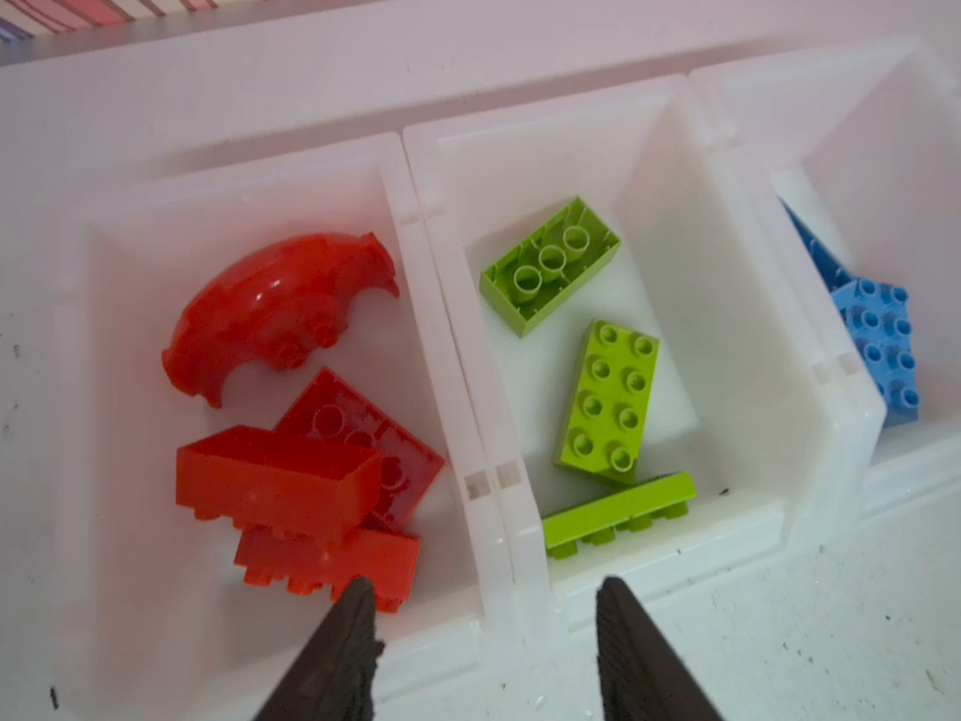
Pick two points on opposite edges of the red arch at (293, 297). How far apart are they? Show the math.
Physical size ≈ 9.1 cm
Opposite edges: (169, 380), (379, 241)
Size in the image = √((379 − 169)² + (380 − 241)²) = 252 px
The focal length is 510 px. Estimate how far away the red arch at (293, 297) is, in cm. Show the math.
Depth = focal length × physical size ÷ size in the image = 510 × 9.1 ÷ 252 = 18.4 cm
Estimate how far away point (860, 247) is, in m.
0.273
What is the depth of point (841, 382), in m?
0.171
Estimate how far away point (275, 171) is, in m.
0.184
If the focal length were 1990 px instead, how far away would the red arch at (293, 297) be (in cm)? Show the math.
Depth = focal length × physical size ÷ size in the image = 1990 × 9.1 ÷ 252 = 71.9 cm
